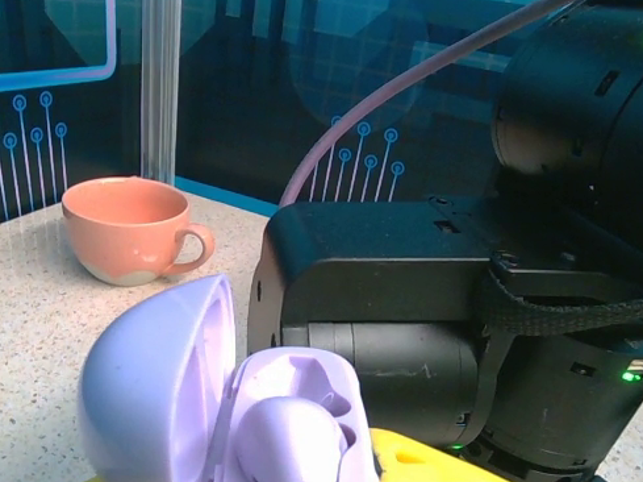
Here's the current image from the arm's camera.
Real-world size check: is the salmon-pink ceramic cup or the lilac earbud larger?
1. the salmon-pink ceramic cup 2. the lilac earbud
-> 1. the salmon-pink ceramic cup
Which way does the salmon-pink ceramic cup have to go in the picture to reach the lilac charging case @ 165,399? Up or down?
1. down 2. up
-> 1. down
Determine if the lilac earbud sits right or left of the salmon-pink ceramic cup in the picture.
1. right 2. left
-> 1. right
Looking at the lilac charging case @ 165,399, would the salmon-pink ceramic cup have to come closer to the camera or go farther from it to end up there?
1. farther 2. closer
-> 2. closer
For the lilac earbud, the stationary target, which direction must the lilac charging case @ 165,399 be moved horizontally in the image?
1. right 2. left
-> 1. right
